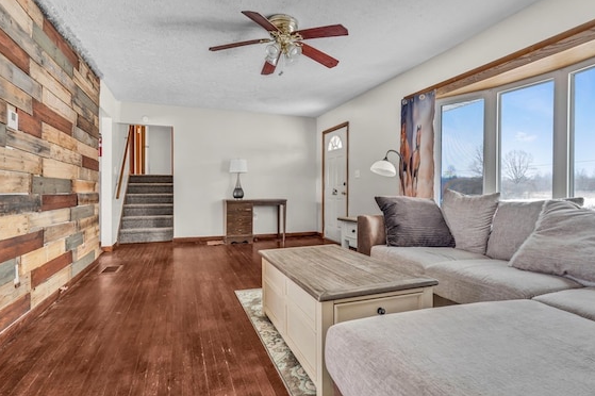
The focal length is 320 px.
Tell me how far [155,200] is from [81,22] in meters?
3.84

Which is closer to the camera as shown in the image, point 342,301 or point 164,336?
point 342,301

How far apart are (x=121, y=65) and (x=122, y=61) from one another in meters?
0.16

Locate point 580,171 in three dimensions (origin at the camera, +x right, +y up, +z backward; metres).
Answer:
(2.29, 0.21, -2.58)

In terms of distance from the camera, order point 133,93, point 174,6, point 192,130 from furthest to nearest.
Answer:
point 192,130
point 133,93
point 174,6

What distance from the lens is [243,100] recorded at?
5448 millimetres

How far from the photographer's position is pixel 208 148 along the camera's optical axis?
607 centimetres

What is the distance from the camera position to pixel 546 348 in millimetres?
935

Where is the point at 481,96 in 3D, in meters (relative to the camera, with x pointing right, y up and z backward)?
(1.95, 1.08, -3.39)

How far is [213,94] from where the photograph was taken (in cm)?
508

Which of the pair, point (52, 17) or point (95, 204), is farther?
point (95, 204)

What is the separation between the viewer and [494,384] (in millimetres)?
744

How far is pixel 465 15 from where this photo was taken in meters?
2.71

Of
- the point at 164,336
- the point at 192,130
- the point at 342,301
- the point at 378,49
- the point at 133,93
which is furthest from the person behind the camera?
the point at 192,130

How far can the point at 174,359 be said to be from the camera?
6.02 ft

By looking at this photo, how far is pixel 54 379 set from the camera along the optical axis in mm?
1642

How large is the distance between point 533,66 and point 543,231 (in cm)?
163

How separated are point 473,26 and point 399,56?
813mm

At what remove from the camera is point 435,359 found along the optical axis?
859mm

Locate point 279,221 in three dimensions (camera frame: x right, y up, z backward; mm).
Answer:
(-363, -482, -6530)

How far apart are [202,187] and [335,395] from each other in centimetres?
532

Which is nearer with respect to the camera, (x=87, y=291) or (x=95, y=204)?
(x=87, y=291)

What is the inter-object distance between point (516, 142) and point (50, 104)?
4.19 meters
